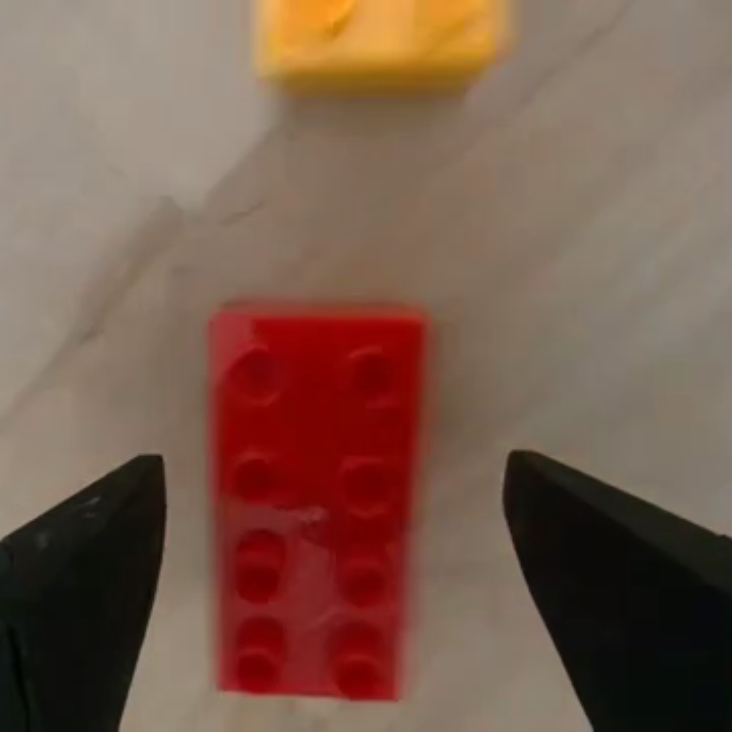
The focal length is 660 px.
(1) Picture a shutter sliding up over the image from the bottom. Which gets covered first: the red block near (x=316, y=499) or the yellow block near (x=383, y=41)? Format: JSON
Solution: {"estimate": "the red block"}
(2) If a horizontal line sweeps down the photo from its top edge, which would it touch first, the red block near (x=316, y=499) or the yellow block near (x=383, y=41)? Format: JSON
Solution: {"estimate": "the yellow block"}
